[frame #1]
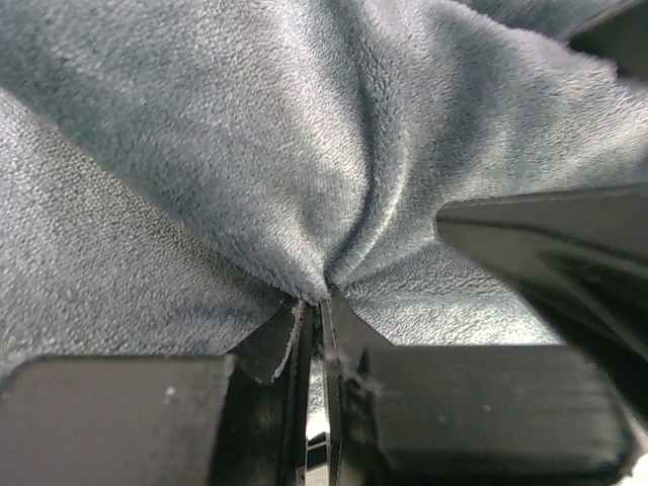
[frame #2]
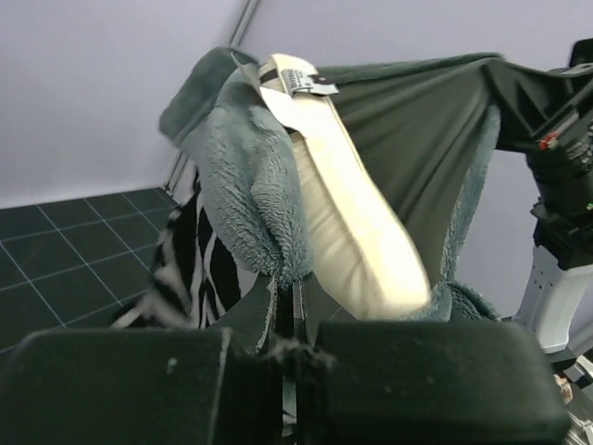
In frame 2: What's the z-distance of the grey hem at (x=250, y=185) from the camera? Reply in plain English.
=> In camera coordinates, the grey hem at (x=250, y=185) has a depth of 14.0 centimetres.
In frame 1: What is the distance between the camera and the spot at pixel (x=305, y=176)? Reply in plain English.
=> From where the picture was taken, the spot at pixel (x=305, y=176) is about 11.2 centimetres away.
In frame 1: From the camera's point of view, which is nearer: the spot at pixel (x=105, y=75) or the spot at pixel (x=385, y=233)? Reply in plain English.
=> Checking the spot at pixel (x=105, y=75) against the spot at pixel (x=385, y=233), the one with less depth is the spot at pixel (x=105, y=75).
